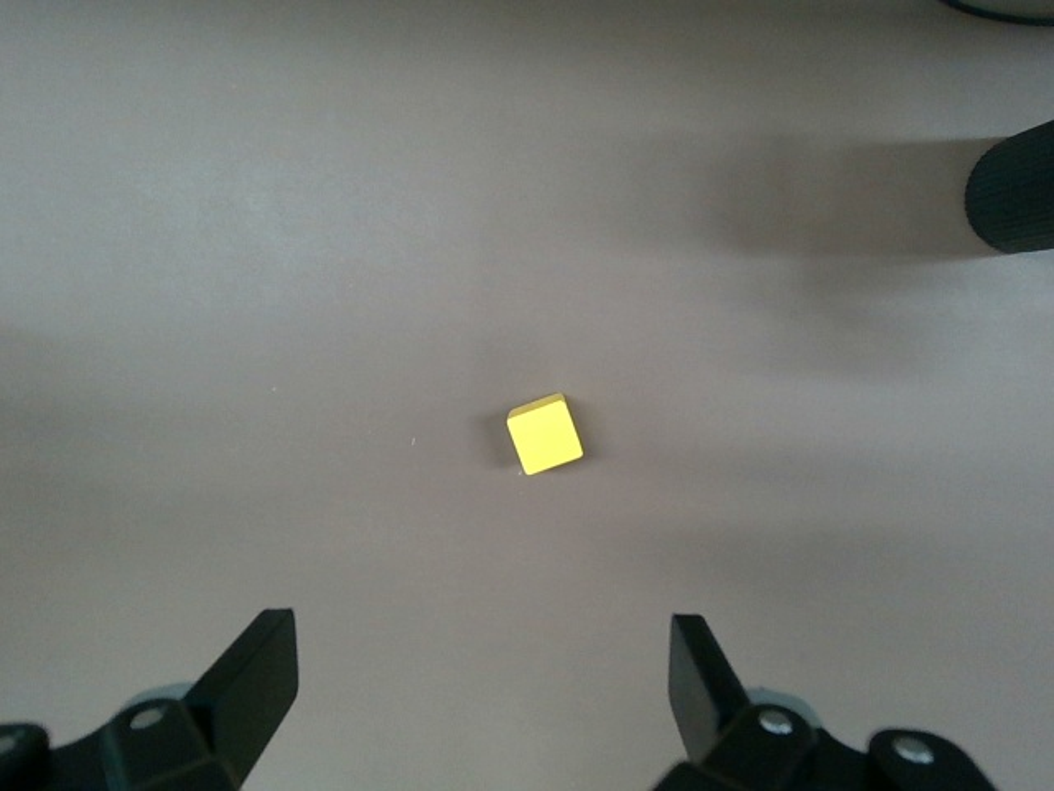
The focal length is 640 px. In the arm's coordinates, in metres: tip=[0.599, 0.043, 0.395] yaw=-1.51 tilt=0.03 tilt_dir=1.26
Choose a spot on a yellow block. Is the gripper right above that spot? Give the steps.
Yellow block: at (544, 432)
Going straight down, the gripper lands at: (526, 427)
Gap right in the image ≈ 0.015 m
Gap up in the image ≈ -0.005 m
Image right, in the arm's axes = (cos(yaw), sin(yaw)) = (cos(-1.51), sin(-1.51)) = (0.061, -0.998)
Image up, in the arm's axes = (-sin(yaw), cos(yaw)) = (0.998, 0.061)
Move = gap right × image right + gap up × image up = 0.015 × (0.061, -0.998) + (-0.005) × (0.998, 0.061) = (-0.004, -0.015) m
Goal = tip + move = (0.599, 0.043) + (-0.004, -0.015) = (0.595, 0.028) m
Length of the move = √((-0.004)² + (-0.015)²) = 0.016 m
Lined up (within 0.02 m)? 0.016 < 0.02, so yes
